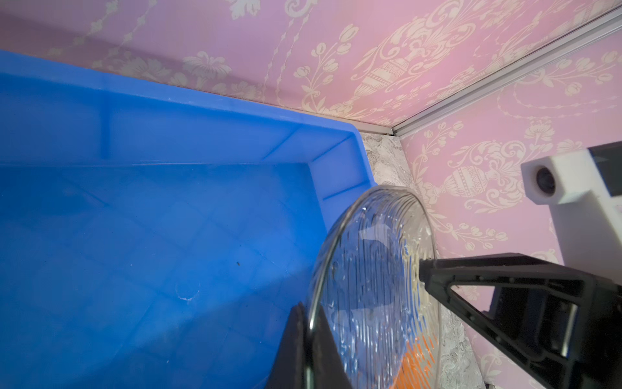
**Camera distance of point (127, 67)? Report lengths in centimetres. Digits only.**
22.2

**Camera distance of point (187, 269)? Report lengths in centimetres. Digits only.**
19.7

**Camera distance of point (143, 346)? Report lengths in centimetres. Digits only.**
16.4

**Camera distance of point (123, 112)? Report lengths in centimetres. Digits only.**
13.6

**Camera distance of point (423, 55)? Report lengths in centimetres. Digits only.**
36.4

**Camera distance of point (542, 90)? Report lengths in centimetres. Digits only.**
49.0

